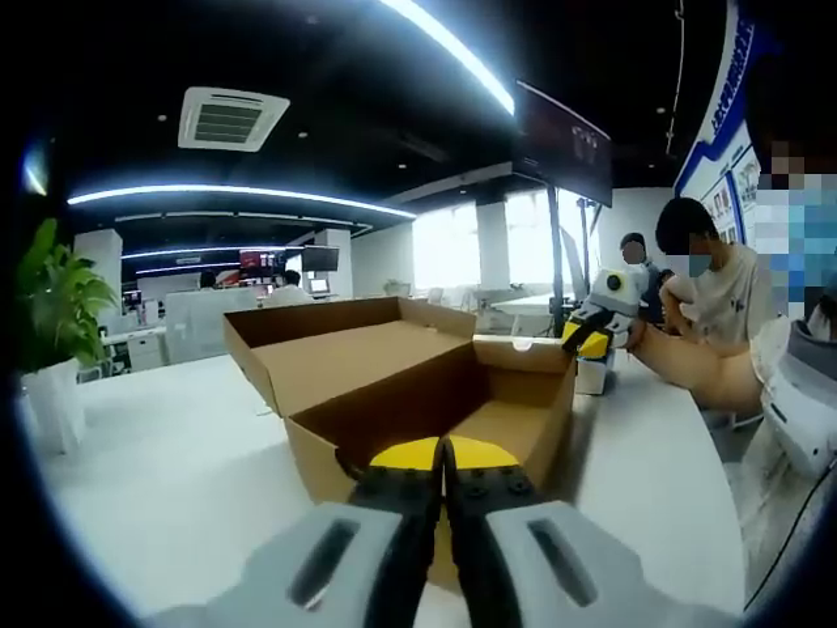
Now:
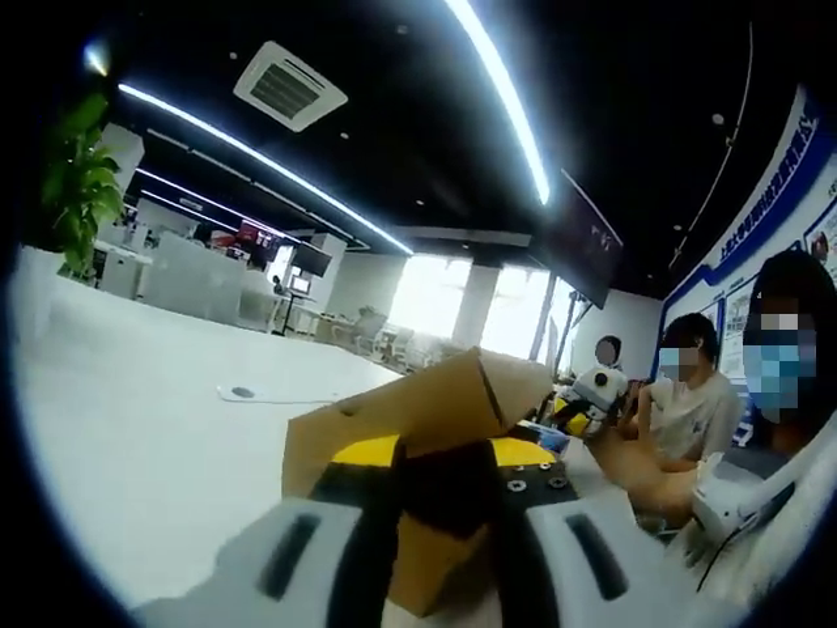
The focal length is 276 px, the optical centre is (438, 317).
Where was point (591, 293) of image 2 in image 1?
[596, 195]
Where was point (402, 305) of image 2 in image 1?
[422, 268]
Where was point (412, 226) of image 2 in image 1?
[405, 191]
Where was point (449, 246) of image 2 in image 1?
[447, 197]
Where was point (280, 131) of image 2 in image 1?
[240, 158]
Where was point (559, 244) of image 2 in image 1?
[544, 156]
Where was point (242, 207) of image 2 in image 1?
[235, 240]
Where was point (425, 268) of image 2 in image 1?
[433, 225]
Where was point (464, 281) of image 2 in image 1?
[475, 224]
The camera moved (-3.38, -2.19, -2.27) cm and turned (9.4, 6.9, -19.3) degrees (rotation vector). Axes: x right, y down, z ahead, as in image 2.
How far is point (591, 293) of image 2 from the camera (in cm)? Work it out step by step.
In image 1: (596, 195)
Lens distortion: too large to triangulate
Estimated depth ~ 103.1 cm
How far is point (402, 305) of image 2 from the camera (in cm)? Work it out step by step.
In image 1: (422, 268)
Lens distortion: small
With the camera's turn undone = (422, 268) rotated by (-9.4, -6.9, 19.3) degrees = (399, 305)
Parallax in x = 399 - 402 = -3 px, too small to triangulate
Estimated depth ~ 544.8 cm
